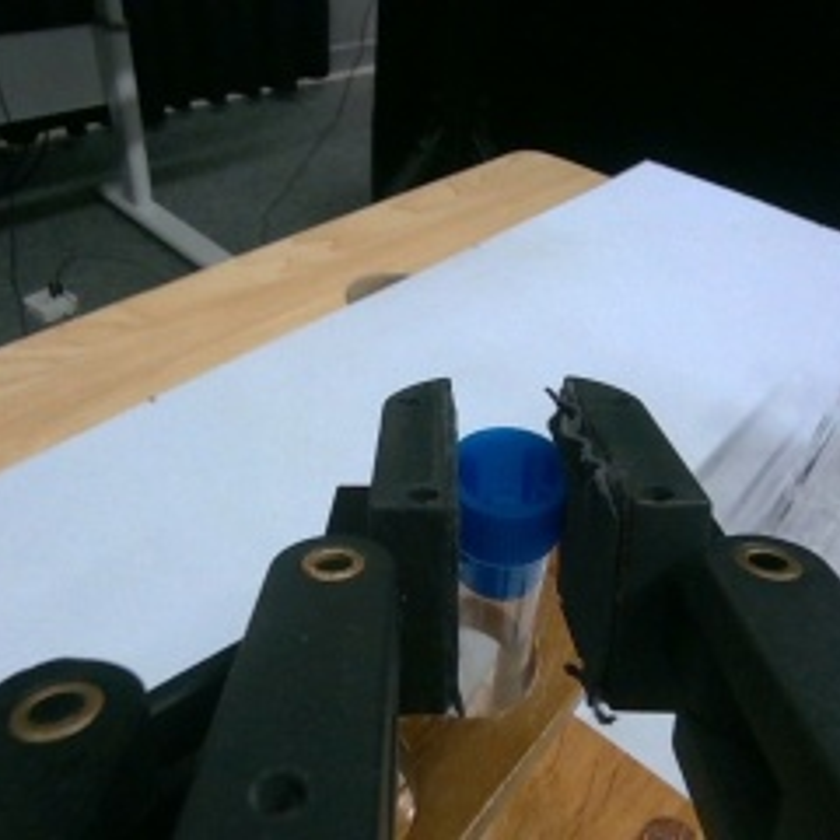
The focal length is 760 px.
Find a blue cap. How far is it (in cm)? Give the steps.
Pixel: (512, 488)
Endpoints: (512, 428), (512, 596)
Size in pixels = 596 - 428 = 168 px
Physical size ≈ 2.0 cm
Depth = focal length * physical size / size in pixels = 760 * 2.0 / 168 = 9.0 cm
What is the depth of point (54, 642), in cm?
21.0
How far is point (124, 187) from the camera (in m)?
1.614
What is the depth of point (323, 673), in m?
0.055
